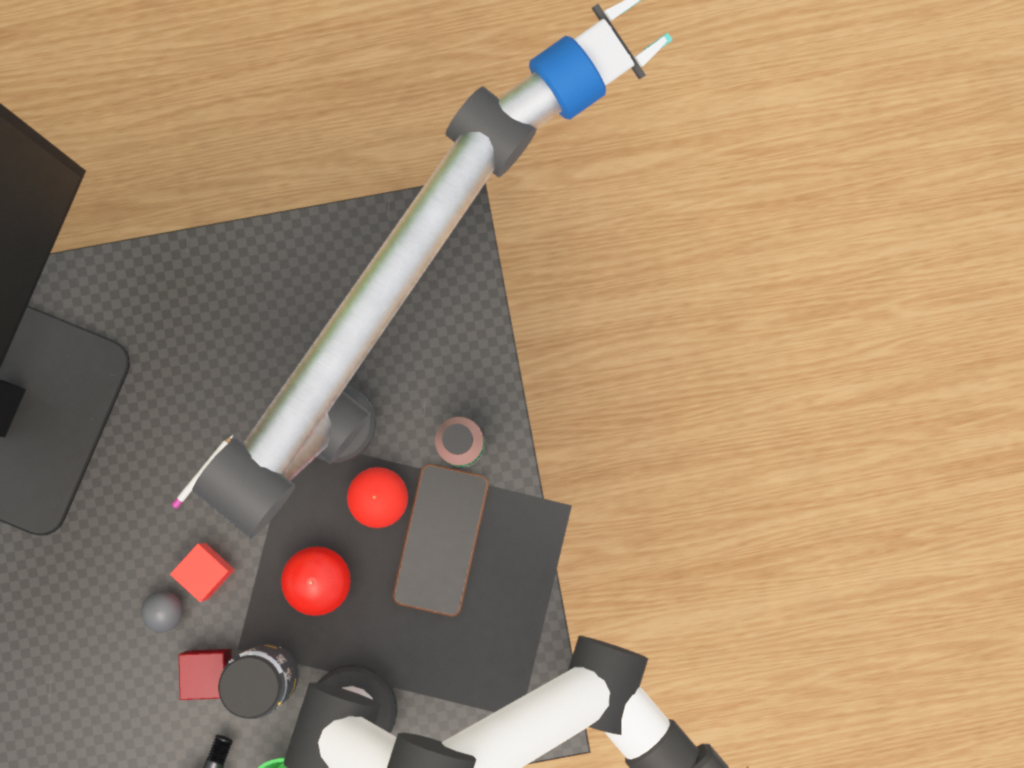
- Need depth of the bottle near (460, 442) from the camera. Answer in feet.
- 5.2 feet
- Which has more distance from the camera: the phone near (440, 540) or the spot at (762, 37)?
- the spot at (762, 37)
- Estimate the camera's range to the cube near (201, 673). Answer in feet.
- 5.4 feet
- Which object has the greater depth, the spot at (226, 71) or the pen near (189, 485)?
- the spot at (226, 71)
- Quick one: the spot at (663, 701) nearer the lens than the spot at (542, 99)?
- no
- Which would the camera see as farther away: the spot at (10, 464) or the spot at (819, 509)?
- the spot at (819, 509)
